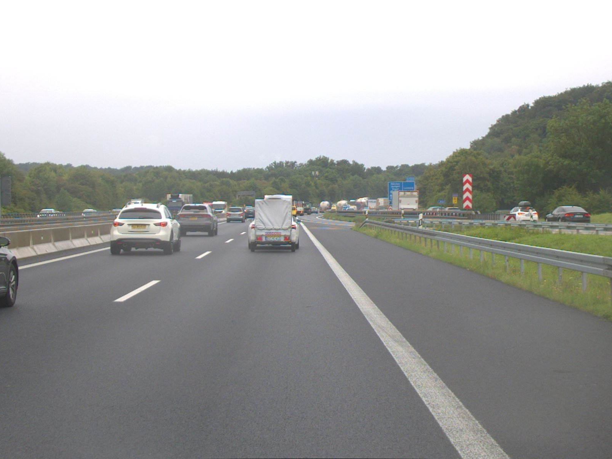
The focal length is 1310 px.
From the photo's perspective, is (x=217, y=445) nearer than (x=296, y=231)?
Yes

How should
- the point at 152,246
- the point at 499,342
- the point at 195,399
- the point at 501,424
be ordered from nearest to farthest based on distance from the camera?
the point at 501,424 < the point at 195,399 < the point at 499,342 < the point at 152,246

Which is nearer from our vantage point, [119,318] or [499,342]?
[499,342]

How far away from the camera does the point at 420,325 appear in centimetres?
1704

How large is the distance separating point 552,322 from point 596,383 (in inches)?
249

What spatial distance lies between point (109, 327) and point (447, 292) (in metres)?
8.91

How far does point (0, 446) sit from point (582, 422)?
13.4ft

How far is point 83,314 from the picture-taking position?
60.4 ft

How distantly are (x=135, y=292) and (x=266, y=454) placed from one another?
1533 cm

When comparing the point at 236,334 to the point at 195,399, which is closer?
the point at 195,399

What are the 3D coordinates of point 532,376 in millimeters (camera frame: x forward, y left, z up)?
(12072, -2086, -1342)

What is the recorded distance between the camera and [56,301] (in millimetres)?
20797

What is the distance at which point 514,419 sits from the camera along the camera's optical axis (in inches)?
377

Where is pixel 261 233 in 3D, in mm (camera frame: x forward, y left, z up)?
(44607, 1498, -154)

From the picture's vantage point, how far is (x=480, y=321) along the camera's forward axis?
58.4 ft

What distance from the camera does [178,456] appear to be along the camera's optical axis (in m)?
8.02

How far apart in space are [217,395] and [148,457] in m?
2.68

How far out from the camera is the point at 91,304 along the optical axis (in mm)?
20136

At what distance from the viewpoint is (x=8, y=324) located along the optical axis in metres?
16.8

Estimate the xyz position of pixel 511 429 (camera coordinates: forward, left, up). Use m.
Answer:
(9.07, -1.42, -1.38)

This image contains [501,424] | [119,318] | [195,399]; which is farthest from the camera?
[119,318]

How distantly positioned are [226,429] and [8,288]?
33.8 feet

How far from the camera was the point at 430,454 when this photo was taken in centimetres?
813
